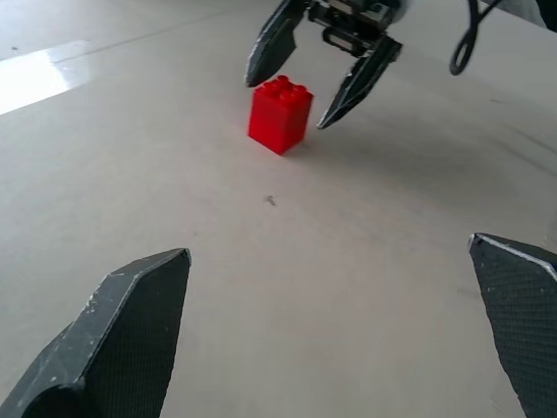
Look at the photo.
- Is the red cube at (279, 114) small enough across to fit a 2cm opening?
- No.
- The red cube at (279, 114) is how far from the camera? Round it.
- About 25cm.
